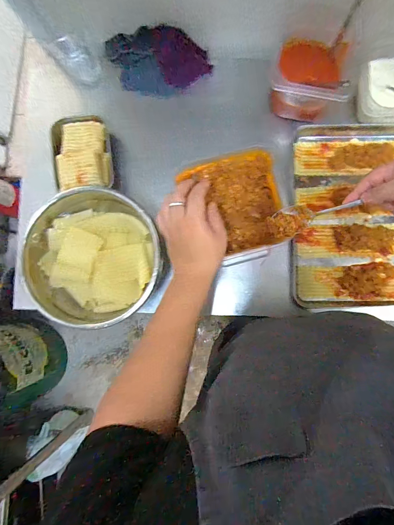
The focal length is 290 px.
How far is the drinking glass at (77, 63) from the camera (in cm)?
64.5
